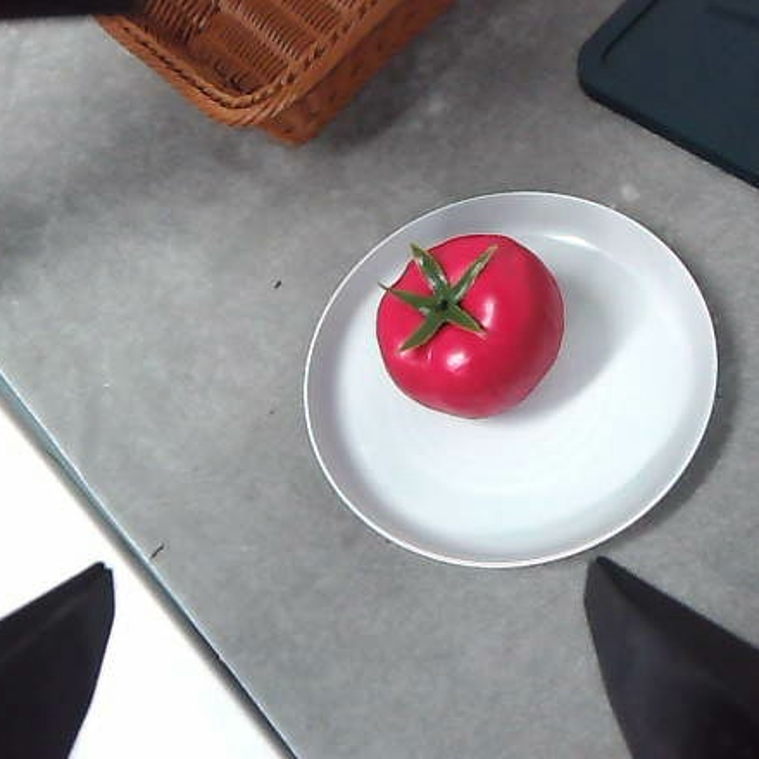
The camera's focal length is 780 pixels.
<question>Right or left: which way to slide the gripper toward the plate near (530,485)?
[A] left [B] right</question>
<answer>[B]</answer>
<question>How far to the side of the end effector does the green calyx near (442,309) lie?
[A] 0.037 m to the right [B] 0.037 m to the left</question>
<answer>[A]</answer>
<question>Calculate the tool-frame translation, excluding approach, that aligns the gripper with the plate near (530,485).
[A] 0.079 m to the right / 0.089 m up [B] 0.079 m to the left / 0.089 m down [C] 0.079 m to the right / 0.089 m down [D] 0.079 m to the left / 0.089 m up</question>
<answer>[C]</answer>
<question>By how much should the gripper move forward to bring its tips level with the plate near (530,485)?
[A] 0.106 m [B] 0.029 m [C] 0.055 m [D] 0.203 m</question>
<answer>[D]</answer>
